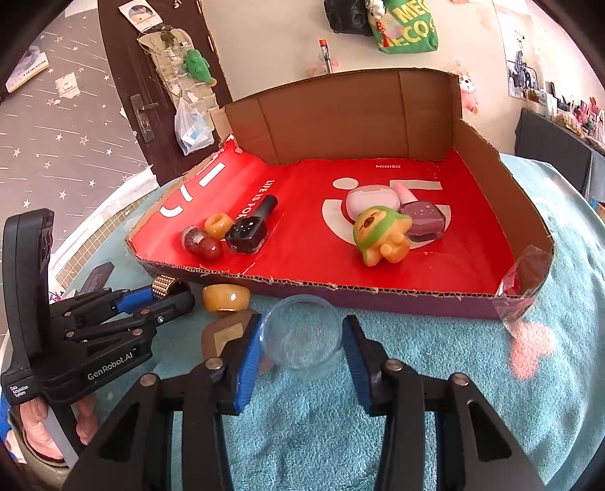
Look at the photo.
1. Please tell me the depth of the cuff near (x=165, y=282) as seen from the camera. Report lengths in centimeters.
16.6 cm
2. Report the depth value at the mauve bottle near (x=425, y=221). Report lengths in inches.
6.6 in
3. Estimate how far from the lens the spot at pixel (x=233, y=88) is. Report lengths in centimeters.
117.1 cm
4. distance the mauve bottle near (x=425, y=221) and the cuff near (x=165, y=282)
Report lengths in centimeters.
21.8 cm
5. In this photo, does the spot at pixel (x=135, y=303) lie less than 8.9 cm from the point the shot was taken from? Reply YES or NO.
NO
